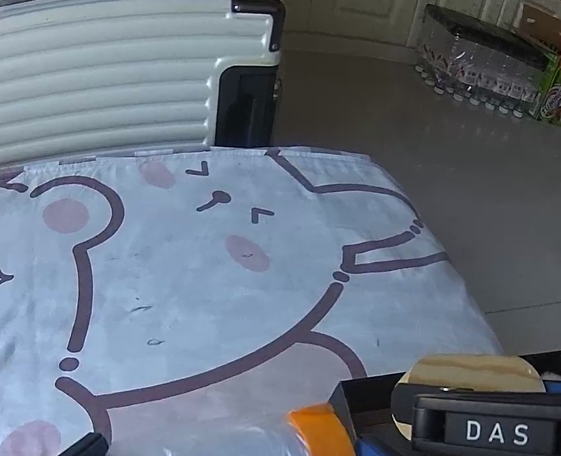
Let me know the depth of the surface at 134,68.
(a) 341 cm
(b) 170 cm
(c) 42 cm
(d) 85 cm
(c) 42 cm
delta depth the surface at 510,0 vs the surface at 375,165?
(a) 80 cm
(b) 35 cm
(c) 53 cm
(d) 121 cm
(a) 80 cm
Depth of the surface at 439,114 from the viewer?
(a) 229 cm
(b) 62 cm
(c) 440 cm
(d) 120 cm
(d) 120 cm
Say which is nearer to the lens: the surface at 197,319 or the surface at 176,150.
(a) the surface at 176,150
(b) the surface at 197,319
(b) the surface at 197,319
